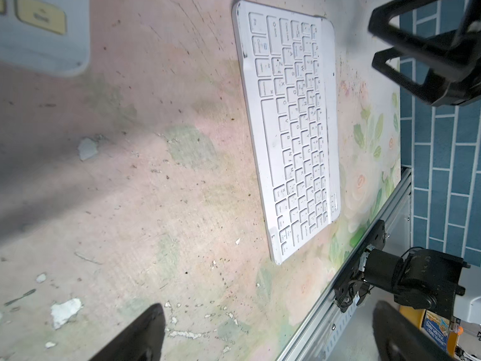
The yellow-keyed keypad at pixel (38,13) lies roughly 14.3 centimeters from the fingertips.
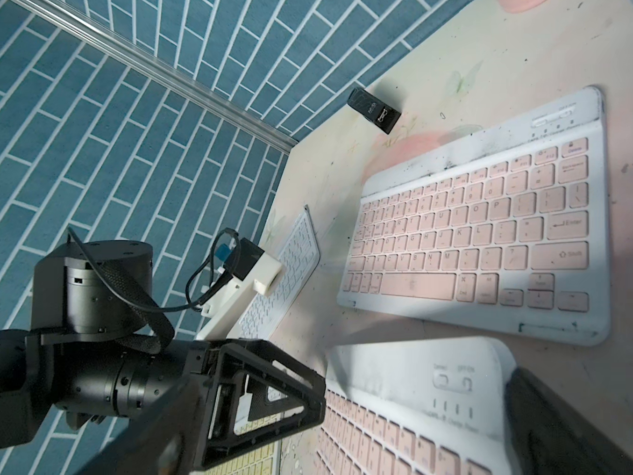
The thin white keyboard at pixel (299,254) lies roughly 38.7 centimeters from the fingertips.
